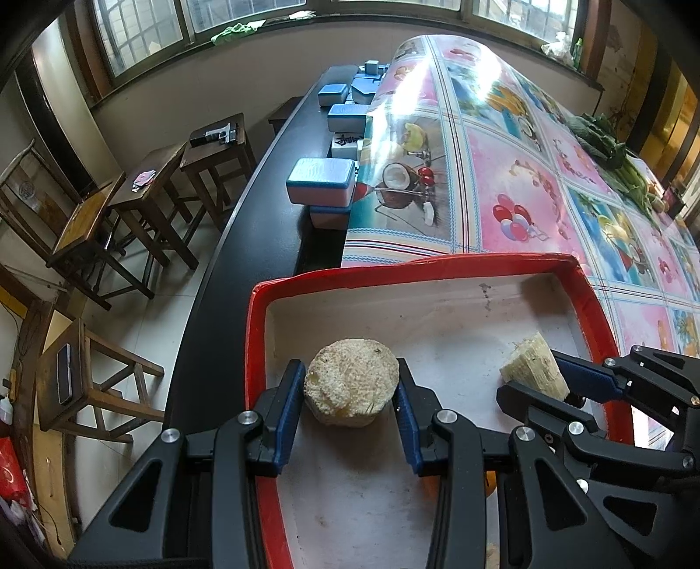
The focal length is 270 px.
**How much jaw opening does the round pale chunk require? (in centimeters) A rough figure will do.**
4 centimetres

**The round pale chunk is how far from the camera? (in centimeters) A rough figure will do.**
10 centimetres

